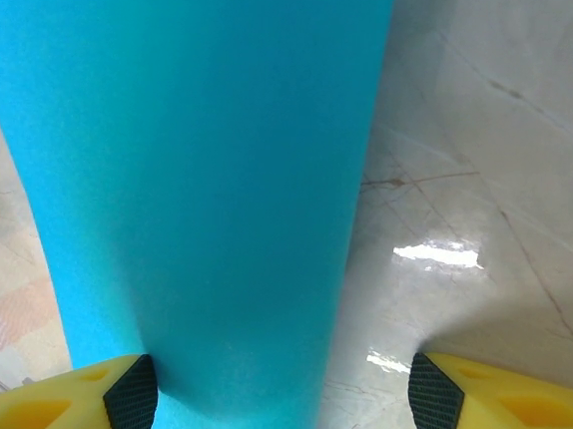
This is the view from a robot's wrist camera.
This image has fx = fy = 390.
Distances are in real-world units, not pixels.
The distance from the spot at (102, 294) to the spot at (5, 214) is 14 centimeters.
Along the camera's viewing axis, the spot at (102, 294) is 10 centimeters out.
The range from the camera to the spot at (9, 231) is 21 centimeters.
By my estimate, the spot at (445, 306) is 8 centimeters from the camera.
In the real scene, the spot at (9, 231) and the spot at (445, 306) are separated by 22 centimeters, point to point.
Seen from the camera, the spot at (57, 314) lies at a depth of 22 centimeters.
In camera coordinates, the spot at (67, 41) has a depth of 8 centimeters.
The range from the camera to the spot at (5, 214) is 20 centimeters.
